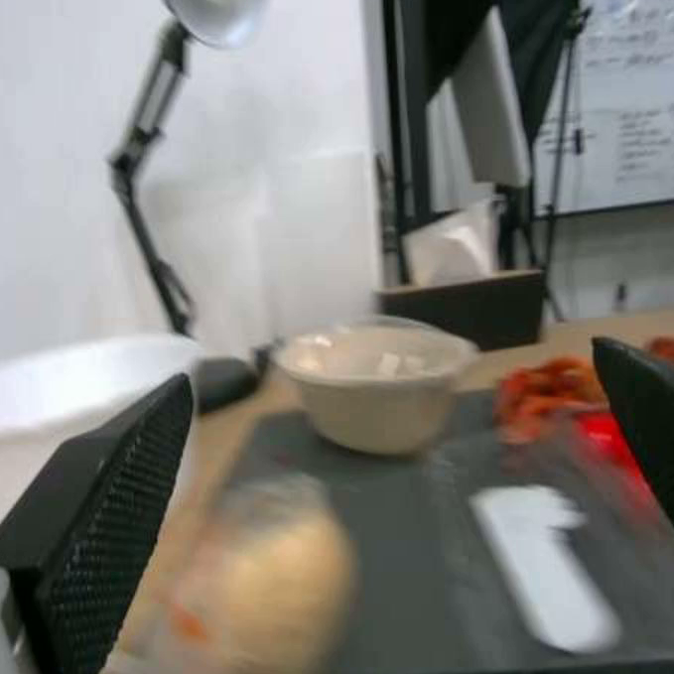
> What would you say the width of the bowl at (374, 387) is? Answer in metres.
0.132 m
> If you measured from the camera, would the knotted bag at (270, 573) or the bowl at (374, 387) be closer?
the knotted bag
